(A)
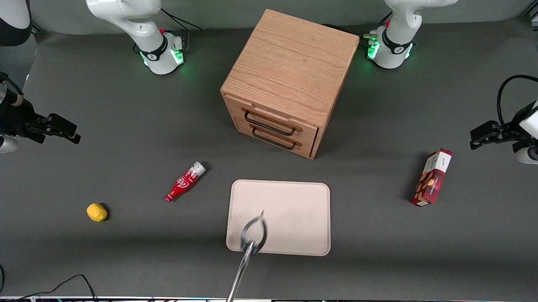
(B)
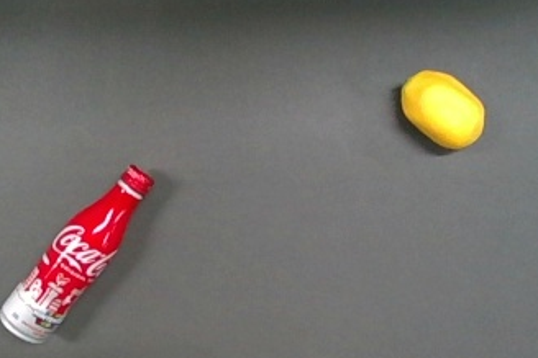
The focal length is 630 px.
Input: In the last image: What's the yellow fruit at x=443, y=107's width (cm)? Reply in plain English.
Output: I'd say 8.0 cm.
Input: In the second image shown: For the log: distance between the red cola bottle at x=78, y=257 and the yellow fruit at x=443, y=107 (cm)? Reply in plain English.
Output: ~34.5 cm
